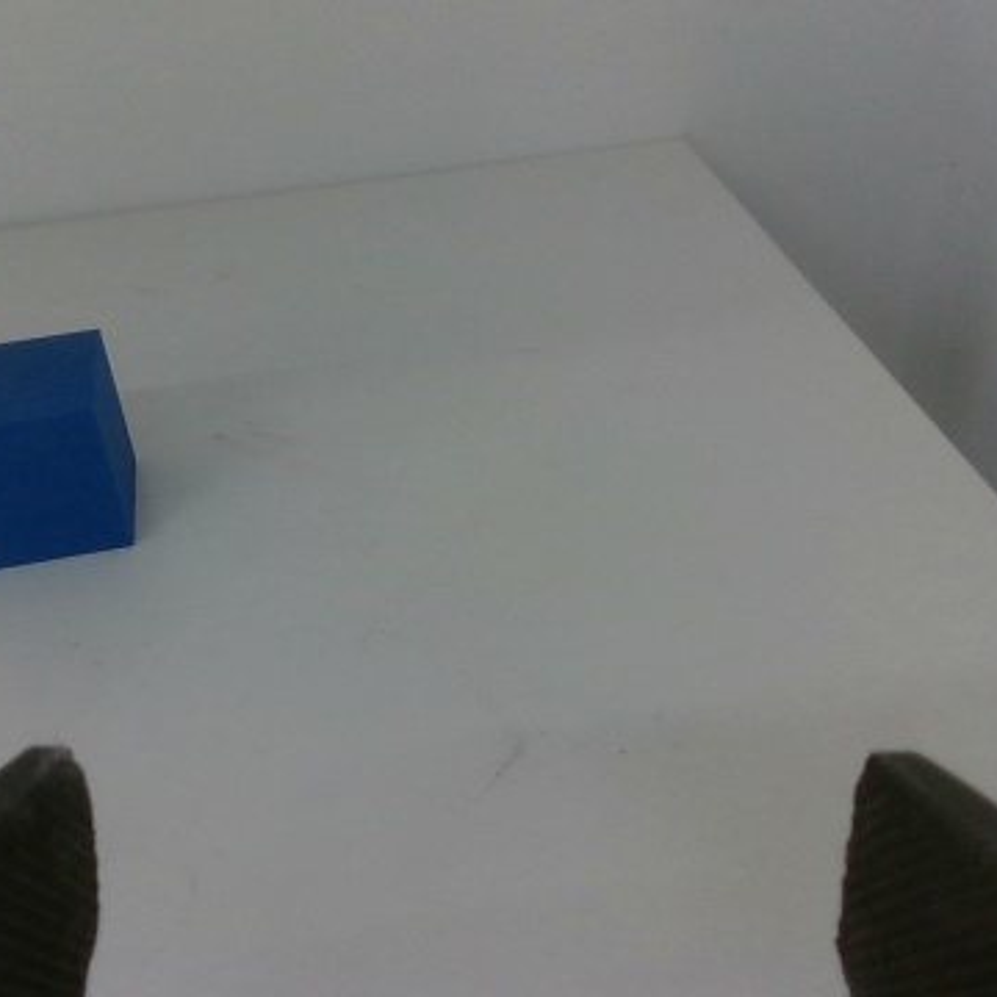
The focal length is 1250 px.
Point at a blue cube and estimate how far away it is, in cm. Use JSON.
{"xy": [31, 452], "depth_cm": 36.3}
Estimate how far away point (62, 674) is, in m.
0.34
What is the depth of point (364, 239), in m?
0.57
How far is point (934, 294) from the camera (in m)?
0.66
